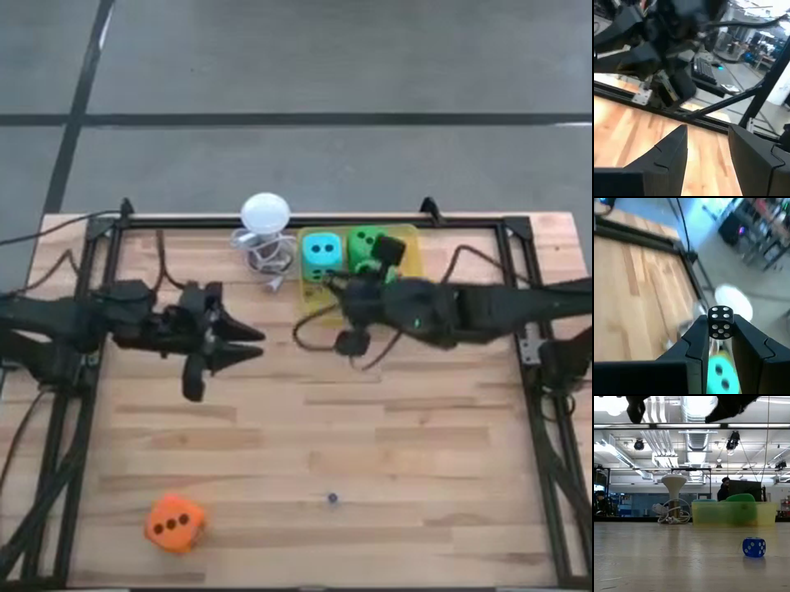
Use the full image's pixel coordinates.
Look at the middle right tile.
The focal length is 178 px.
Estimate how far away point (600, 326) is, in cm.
34.8
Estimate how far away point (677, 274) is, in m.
0.600
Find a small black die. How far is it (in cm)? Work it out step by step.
Location: (720, 320)
Edge pixels: (720, 306), (720, 339)
Apparent span = 339 - 306 = 33 px
Actual span: about 1.9 cm
Depth = focal length * actual span / apparent span = 178 * 1.9 / 33 = 10.2 cm
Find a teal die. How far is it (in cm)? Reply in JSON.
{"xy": [720, 372], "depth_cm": 34.3}
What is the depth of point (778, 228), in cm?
340.3
